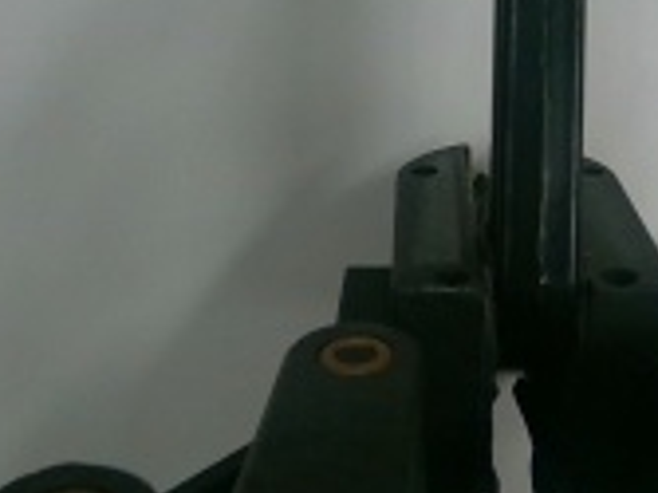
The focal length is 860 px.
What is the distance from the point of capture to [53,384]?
0.148m

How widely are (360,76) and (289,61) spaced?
0.012 metres

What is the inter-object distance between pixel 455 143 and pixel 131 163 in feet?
0.179

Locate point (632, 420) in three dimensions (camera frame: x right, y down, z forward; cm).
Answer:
(2.9, 1.6, 7.9)

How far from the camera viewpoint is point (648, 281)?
0.080 m

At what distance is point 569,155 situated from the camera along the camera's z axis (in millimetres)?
82

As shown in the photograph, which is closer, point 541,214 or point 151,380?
point 541,214

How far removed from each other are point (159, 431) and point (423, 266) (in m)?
0.075

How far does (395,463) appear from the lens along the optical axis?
0.208 ft

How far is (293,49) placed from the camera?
0.461 ft

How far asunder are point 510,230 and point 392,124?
0.198ft

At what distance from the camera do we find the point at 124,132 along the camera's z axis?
0.489 ft

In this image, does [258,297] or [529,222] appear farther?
[258,297]

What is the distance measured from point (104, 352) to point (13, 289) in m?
0.020

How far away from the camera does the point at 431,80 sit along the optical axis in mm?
140

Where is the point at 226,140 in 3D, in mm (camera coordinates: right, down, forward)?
(-16, -18, 142)

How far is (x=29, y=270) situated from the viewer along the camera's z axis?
0.501 feet

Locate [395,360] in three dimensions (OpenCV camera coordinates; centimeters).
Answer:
(0.6, 1.0, 7.5)

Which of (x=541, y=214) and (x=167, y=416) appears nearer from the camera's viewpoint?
(x=541, y=214)

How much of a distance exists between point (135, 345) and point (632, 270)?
0.091m

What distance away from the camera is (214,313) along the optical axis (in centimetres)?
14.3
